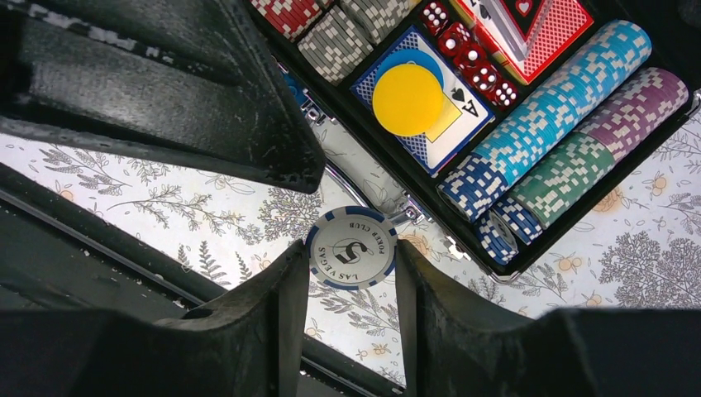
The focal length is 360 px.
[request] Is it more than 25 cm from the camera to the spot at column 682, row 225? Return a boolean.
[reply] True
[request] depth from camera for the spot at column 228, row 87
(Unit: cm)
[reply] Approximately 8.9 cm.
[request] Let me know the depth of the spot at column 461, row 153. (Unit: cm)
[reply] The spot at column 461, row 153 sits about 27.2 cm away.
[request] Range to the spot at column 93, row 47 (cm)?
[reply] About 7.7 cm.
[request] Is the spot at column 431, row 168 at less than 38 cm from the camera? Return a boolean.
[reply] True
